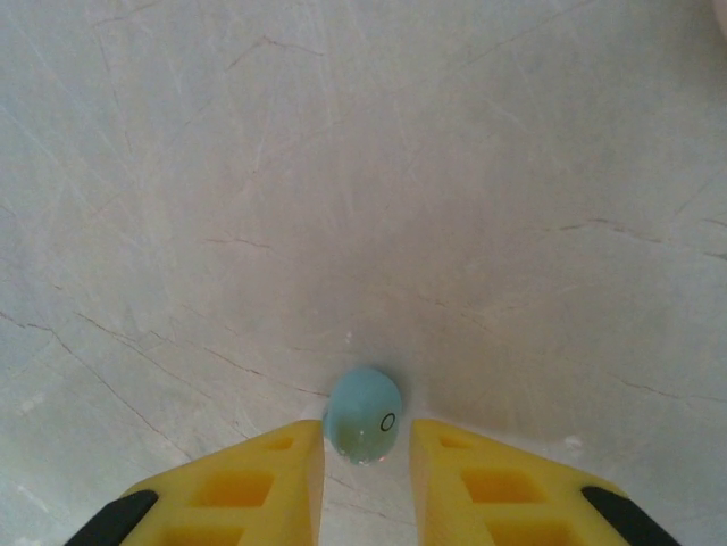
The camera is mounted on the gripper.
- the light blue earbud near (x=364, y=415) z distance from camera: 9.5 cm
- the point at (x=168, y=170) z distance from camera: 10.3 cm
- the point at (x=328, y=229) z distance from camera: 9.4 cm
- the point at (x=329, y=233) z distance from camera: 9.4 cm
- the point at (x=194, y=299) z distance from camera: 11.3 cm
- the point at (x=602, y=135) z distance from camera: 7.2 cm
